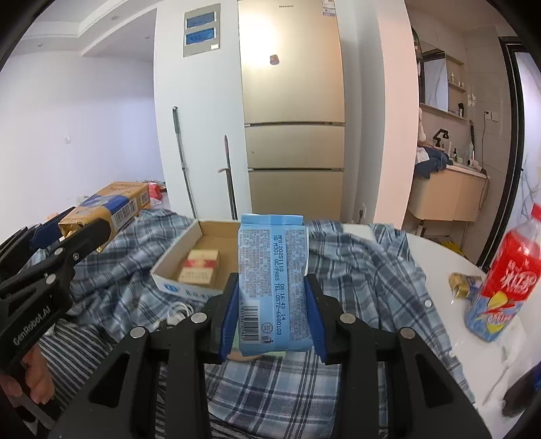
How wide is the light blue tissue pack, for grasping purposes (millimetres)?
35

How far is the light blue tissue pack at (272, 280) located from the red-and-white carton at (200, 267) (millimetres)?
259

In the actual world, the fridge at (294, 111) is how far from the plaid shirt at (365, 270) (millimetres)?
885

Is the fridge or is the red-and-white carton the farther one from the camera?
fridge

If I'm looking through this camera, how far away is the light blue tissue pack (millimetres)?
107

